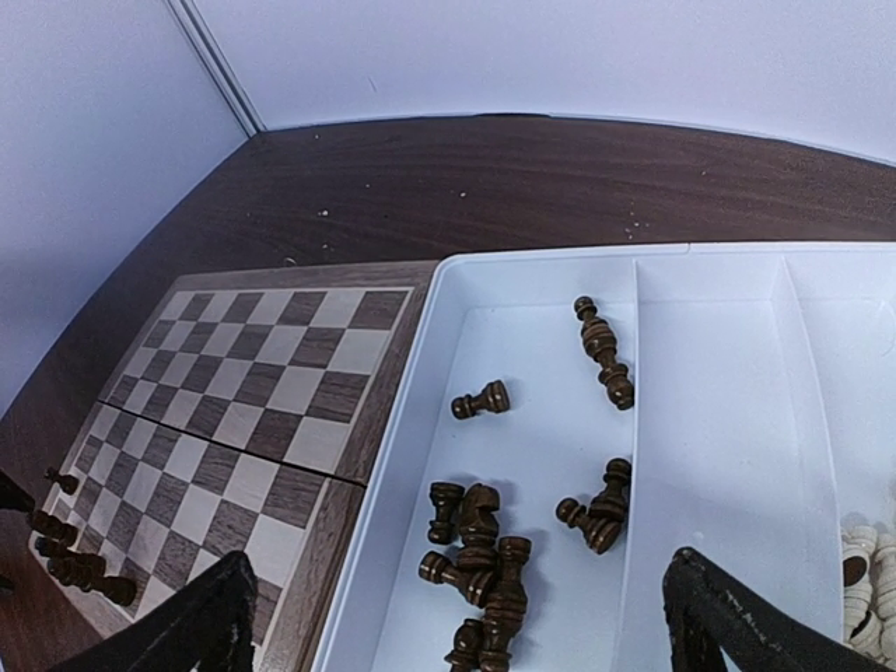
1. Before grasping the pawn at column 493, row 399, should you move the gripper right?
(A) No
(B) Yes
(B)
2. Along the direction of approach, how far does the white tray at column 758, row 349 lie ahead of the tips?
(A) 251 millimeters
(B) 123 millimeters
(B)
3. How much reach is still needed along the approach axis to get level with the pawn at column 493, row 399?
(A) 132 millimeters
(B) 88 millimeters
(A)
4. Can you see if the white tray at column 758, row 349 is left of the fingertips?
(A) Yes
(B) No
(B)
